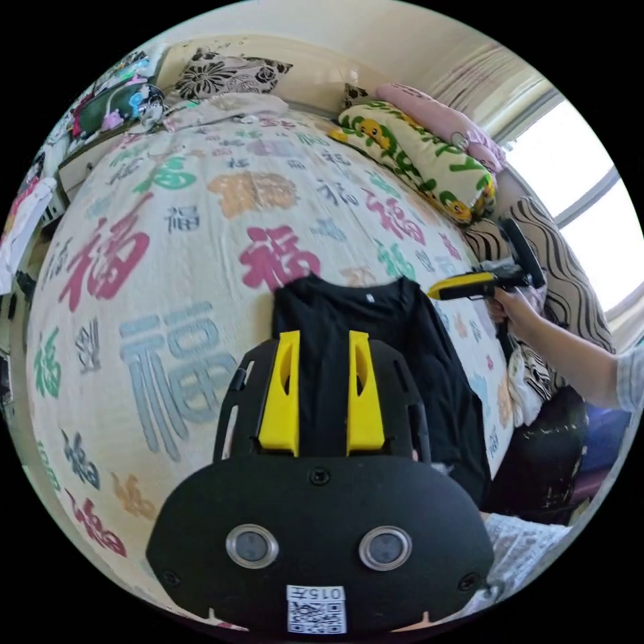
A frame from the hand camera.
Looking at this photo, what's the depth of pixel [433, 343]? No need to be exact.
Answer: approximately 304 mm
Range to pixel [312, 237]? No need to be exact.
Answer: approximately 295 mm
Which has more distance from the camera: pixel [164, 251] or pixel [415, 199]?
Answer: pixel [415, 199]
